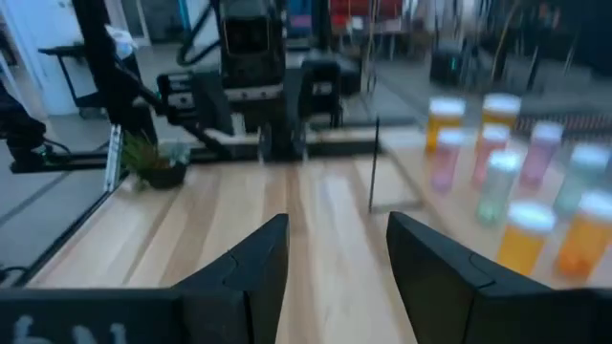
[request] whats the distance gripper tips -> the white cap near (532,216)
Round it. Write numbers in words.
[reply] sixteen centimetres
